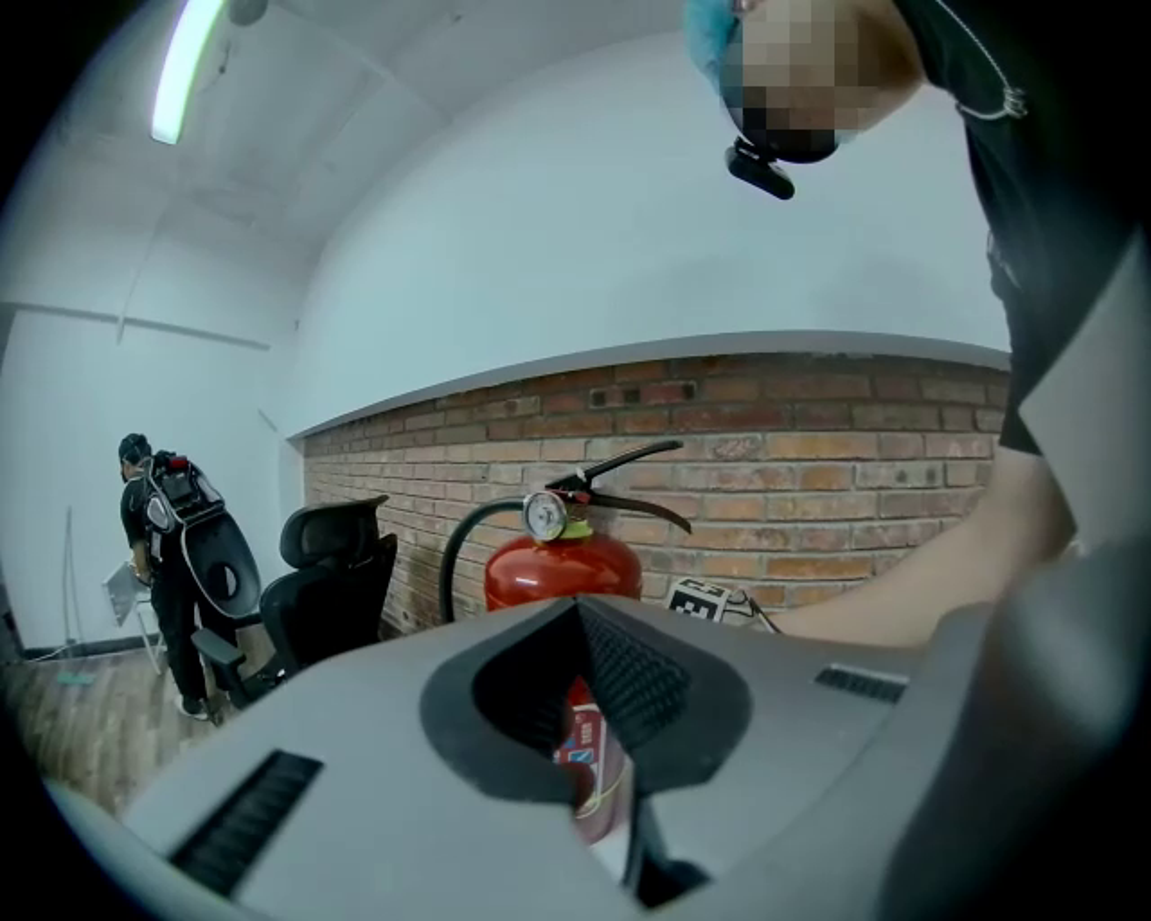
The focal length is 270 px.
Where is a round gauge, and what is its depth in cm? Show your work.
Location: (545, 515)
Endpoints: (537, 491), (553, 541)
Apparent size = √((553 − 537)² + (541 − 491)²) = 52 px
Real size ≈ 3.9 cm
Depth = focal length × real size ÷ apparent size = 270 × 3.9 ÷ 52 = 20.2 cm
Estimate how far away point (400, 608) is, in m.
0.94
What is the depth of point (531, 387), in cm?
68.4
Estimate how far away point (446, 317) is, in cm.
61.5
